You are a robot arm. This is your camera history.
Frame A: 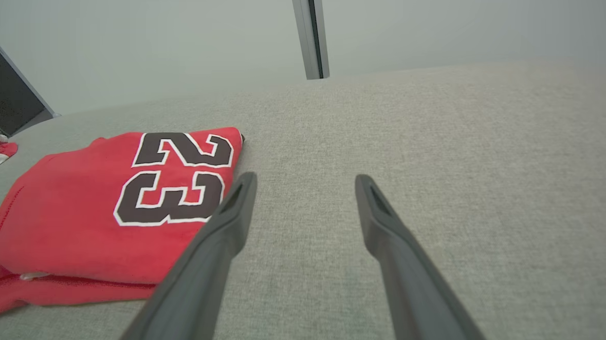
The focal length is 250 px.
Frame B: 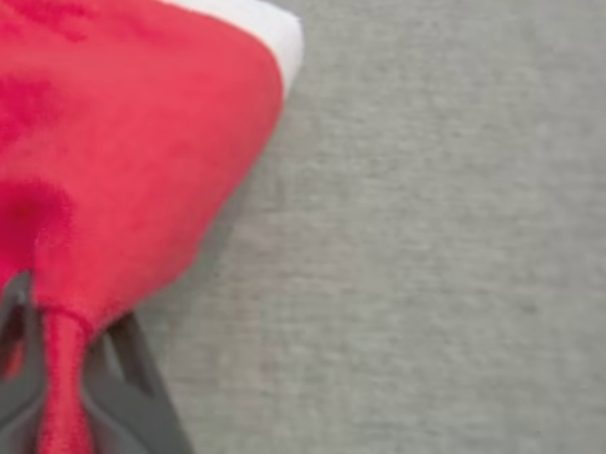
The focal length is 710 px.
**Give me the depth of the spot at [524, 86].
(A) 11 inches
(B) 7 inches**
B

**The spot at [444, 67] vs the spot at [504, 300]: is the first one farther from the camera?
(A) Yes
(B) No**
A

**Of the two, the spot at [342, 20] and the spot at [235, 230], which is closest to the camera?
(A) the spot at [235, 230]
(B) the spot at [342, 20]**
A

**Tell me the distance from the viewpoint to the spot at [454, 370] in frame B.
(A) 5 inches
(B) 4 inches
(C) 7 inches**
A

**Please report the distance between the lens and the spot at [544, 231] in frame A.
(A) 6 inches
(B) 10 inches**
A

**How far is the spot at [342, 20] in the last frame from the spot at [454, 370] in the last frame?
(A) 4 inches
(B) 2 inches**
A

